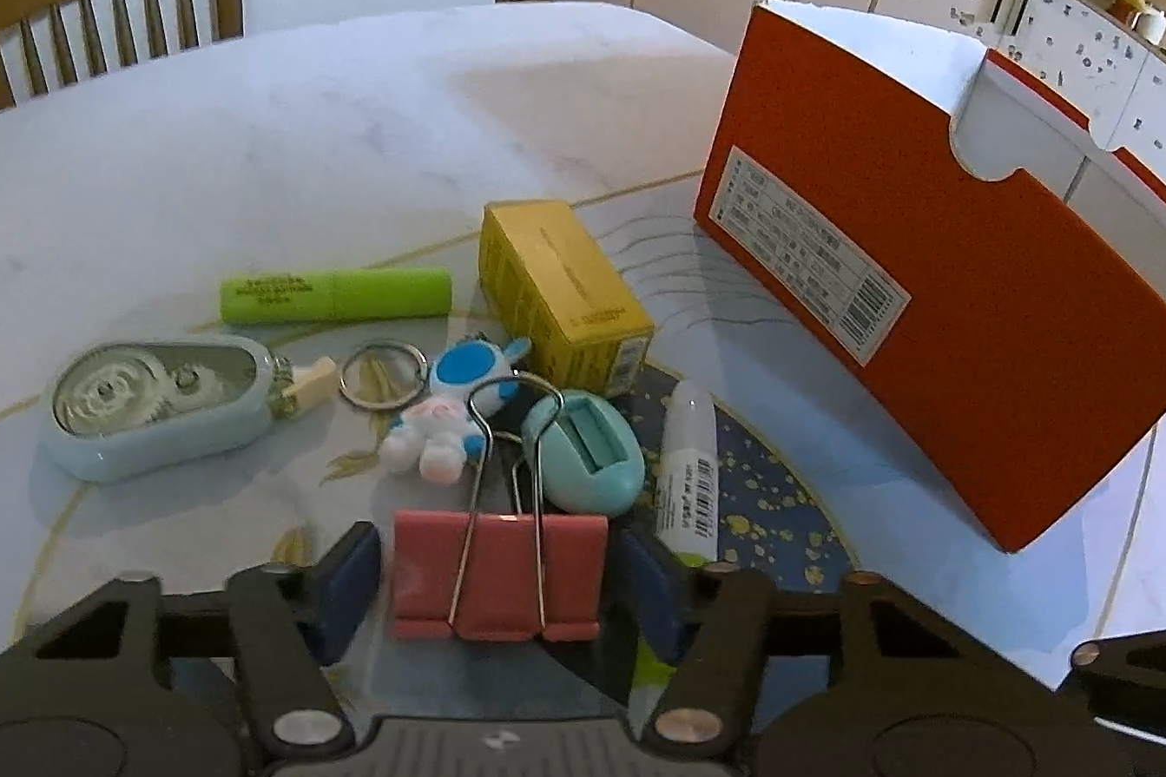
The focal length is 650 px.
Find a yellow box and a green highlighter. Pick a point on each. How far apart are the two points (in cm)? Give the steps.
Yellow box: pixel (547, 278), depth ≈ 20.0 cm
Green highlighter: pixel (344, 293), depth ≈ 21.4 cm
Gap in the image plane ≈ 6.7 cm
Depth gap = 21.4 - 20.0 = 1.4 cm
Total distance = √(gap in the image plane² + depth gap²) = √(6.7² + 1.4²) = 6.8 cm
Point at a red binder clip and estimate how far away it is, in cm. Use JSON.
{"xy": [479, 576], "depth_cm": 13.4}
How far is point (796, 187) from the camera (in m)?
0.227
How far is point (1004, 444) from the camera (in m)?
0.175
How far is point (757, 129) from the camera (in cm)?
23.2
